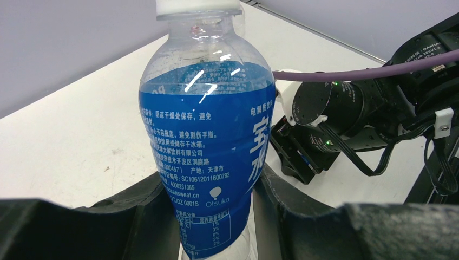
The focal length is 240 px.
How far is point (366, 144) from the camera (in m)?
0.25
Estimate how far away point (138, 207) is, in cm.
6.8
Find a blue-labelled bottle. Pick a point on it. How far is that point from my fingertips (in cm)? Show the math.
Where the fingertips would meet: at (220, 159), depth ≈ 14.9 cm
Blue-labelled bottle: at (208, 92), depth ≈ 7.3 cm
Ahead = object depth - fingertip depth = 7.3 - 14.9 = -7.6 cm
Right of the fingertips ≈ -0.1 cm
Down from the fingertips ≈ -2.9 cm
Total distance = √(ahead² + right² + down²) = √((-7.6)² + (-0.1)² + (-2.9)²) = 8.1 cm
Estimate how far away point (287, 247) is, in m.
0.06
